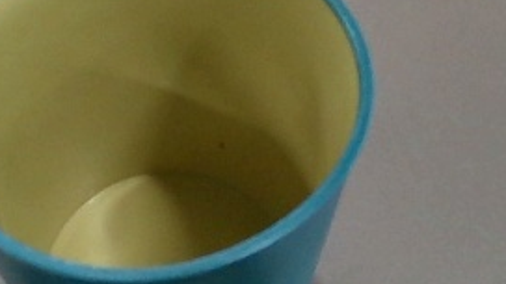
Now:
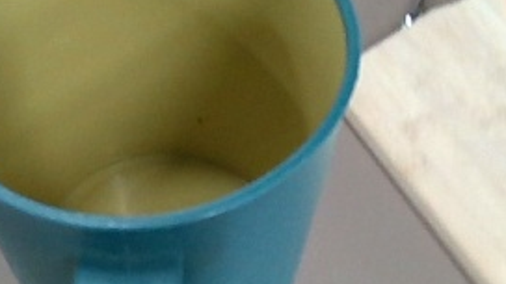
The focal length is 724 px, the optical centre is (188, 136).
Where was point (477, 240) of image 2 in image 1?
out of view
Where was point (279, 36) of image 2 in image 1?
moved
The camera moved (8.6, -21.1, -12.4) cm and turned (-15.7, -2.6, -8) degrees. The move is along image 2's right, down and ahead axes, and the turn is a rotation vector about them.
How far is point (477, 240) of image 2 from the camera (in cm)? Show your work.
In image 1: out of view, so can't triangulate
Estimated depth ≈ 37.3 cm
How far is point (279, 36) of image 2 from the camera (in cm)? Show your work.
In image 1: it moved, so can't triangulate
Estimated depth ≈ 15.6 cm
